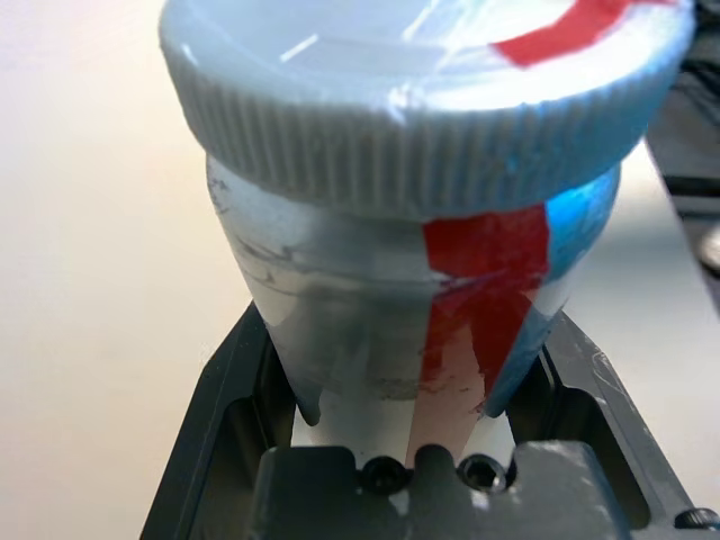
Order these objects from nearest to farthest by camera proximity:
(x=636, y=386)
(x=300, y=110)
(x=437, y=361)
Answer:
1. (x=300, y=110)
2. (x=437, y=361)
3. (x=636, y=386)

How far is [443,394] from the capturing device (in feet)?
0.241

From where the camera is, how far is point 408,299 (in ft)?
0.182

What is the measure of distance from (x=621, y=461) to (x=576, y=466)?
0.014m

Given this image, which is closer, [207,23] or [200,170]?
[207,23]

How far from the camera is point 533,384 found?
0.284ft

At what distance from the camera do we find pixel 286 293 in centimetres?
6.2

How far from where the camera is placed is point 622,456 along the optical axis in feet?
0.224

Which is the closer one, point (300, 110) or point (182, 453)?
point (300, 110)

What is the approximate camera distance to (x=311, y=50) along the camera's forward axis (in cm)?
4.5

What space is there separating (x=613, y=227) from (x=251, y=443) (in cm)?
28.7

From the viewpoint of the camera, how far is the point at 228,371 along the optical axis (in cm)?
8.7

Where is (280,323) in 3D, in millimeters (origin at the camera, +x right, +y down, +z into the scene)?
(-12, 8, 70)

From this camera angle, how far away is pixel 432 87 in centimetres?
4.2

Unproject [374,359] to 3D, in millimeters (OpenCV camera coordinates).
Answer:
(2, 13, 66)

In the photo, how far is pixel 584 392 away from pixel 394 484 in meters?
0.040

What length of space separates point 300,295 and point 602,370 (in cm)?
5.9

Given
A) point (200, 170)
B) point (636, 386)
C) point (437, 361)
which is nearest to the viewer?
point (437, 361)

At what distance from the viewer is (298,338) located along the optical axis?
6.9 cm

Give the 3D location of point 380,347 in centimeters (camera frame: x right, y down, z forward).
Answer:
(0.3, 1.1, 6.3)
